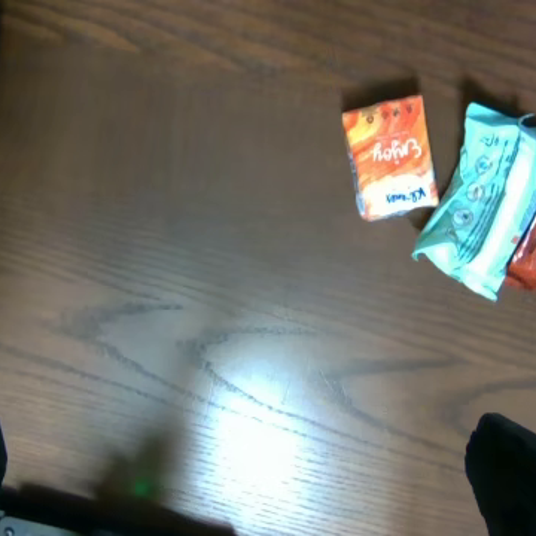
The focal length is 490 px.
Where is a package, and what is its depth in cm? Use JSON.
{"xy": [387, 139], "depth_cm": 31.4}
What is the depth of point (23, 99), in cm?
36.5
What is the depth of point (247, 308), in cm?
38.0
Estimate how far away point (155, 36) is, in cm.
34.8
